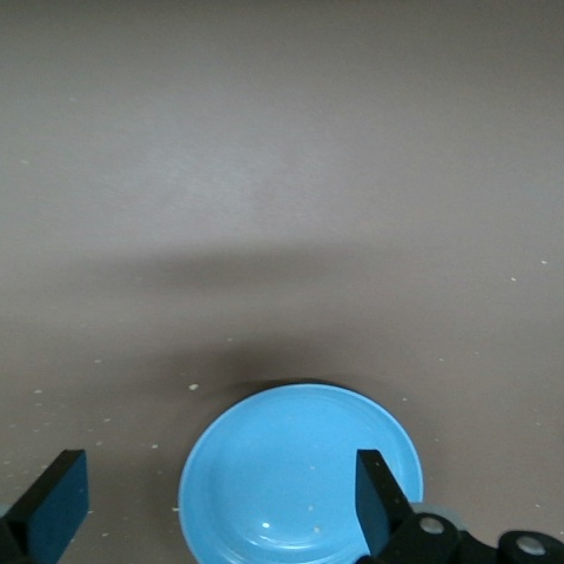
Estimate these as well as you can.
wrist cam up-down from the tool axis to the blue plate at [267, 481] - down by 120 mm
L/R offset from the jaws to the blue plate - right by 23 mm
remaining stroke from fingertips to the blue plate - 208 mm
